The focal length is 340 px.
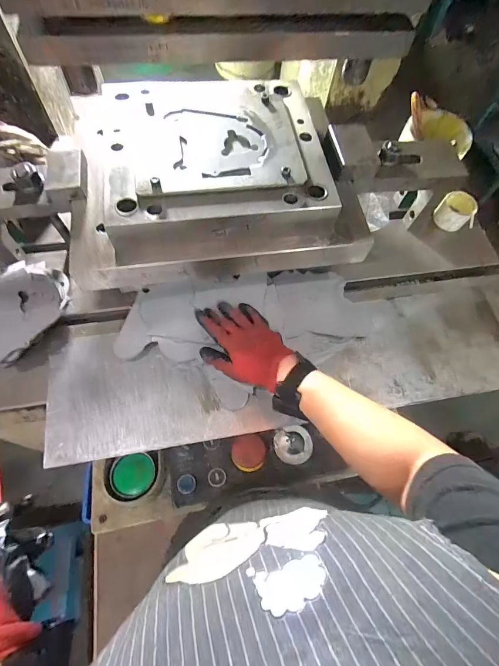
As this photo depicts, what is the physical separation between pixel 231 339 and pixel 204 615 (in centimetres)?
31.0

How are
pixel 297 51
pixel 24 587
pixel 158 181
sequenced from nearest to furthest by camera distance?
pixel 24 587 < pixel 158 181 < pixel 297 51

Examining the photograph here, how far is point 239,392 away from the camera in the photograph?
547 millimetres

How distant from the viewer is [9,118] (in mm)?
715

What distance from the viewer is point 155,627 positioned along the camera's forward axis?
0.226m

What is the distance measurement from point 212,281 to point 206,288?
0.017 m

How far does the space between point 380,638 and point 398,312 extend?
21.28 inches

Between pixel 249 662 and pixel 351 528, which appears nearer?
pixel 249 662

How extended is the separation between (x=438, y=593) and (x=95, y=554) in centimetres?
128.8

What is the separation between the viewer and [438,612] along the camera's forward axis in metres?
0.181

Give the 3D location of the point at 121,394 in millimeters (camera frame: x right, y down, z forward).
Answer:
(-204, 99, 545)

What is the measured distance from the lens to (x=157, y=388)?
21.76 inches

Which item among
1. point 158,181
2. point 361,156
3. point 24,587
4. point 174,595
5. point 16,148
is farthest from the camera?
point 16,148

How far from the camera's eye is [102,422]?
52.9 centimetres

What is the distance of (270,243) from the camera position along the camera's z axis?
50.3 cm

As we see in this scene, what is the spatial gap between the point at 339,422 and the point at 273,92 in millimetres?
532

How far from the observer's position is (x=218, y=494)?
0.558 m

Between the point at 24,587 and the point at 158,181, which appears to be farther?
the point at 158,181

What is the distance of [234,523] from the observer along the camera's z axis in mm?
358

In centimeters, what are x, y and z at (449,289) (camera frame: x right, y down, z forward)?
(39.2, -8.6, 66.9)

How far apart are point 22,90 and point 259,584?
91.1 cm

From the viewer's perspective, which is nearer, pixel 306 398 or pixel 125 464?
pixel 306 398

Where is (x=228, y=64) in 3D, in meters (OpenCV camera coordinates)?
(-0.044, -0.557, 0.710)
